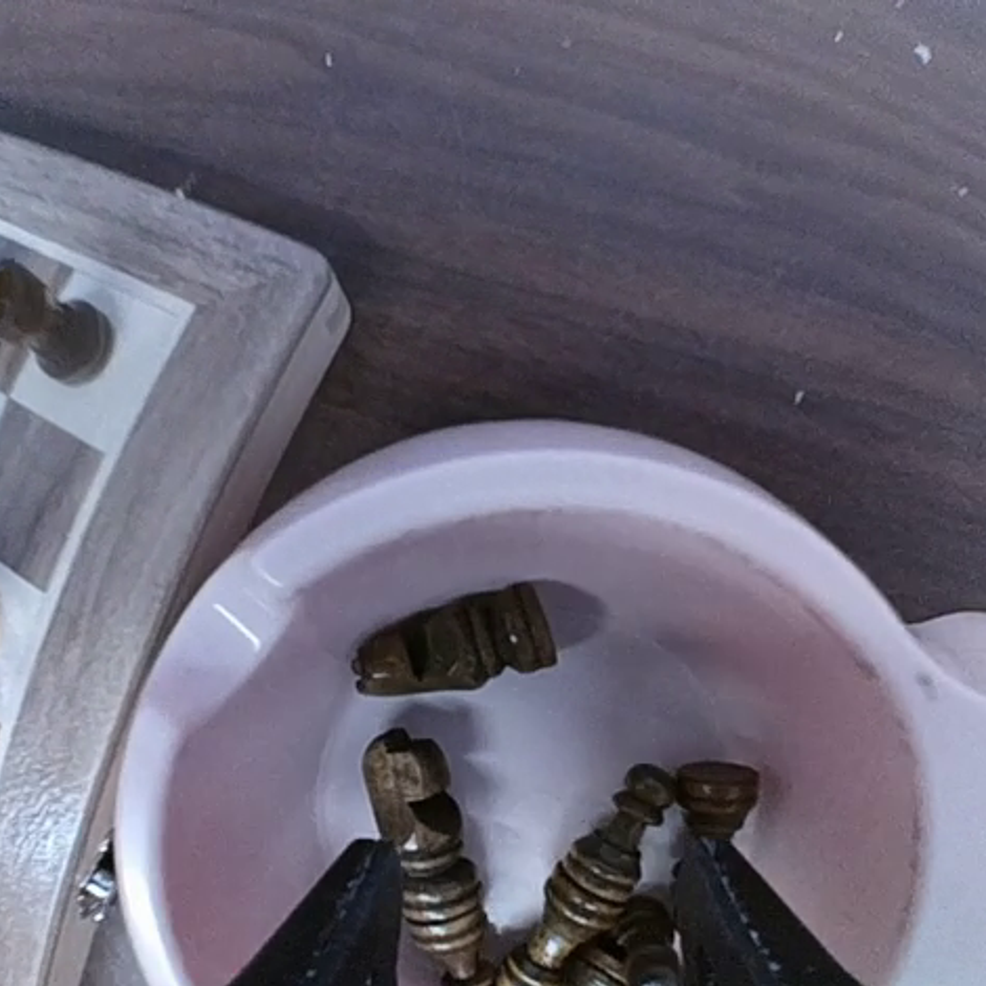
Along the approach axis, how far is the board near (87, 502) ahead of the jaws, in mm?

Approx. 47 mm

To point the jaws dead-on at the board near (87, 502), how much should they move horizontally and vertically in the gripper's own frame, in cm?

8.7 cm left, 3.8 cm up

